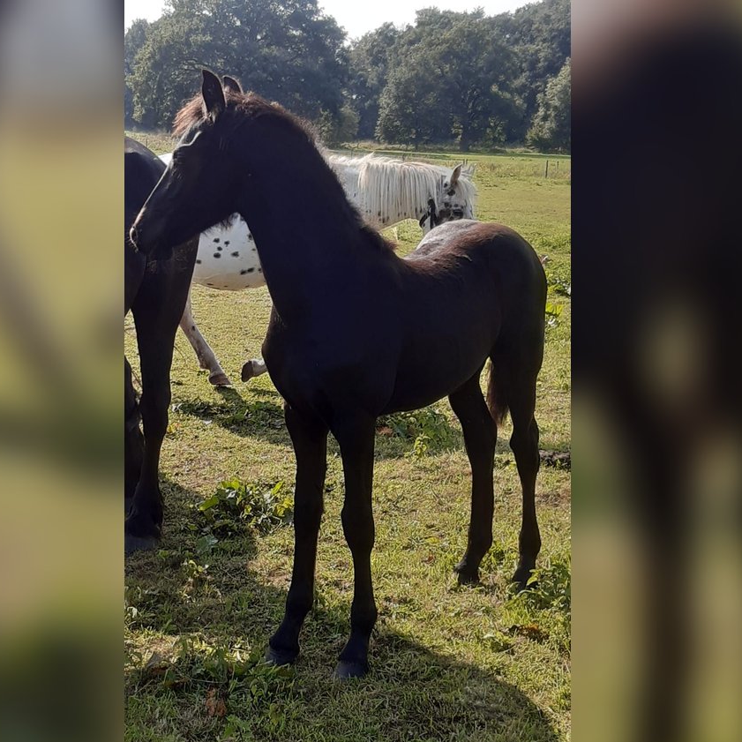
Tell me the distance from the camera to the white spotted pony near (372,202). Reply in plain English. Answer: About 4.15 meters.
What's the biggest dimension of the dark horse near (359,330)? Reply in plain English. Answer: It measures roughly 1.29 meters.
Could you work out the distance between the dark horse near (359,330) and the white spotted pony near (372,202)? Reply in plain English. Answer: Roughly 1.99 meters in a straight line.
